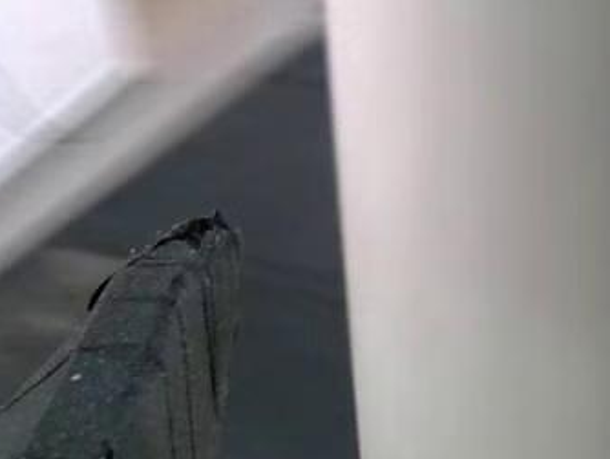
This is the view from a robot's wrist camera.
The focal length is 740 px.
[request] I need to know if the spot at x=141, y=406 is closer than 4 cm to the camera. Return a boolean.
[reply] false
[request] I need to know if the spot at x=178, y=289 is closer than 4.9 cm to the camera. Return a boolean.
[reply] false
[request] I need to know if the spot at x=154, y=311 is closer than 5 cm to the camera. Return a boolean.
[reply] false
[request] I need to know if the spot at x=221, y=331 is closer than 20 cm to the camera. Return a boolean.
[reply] true
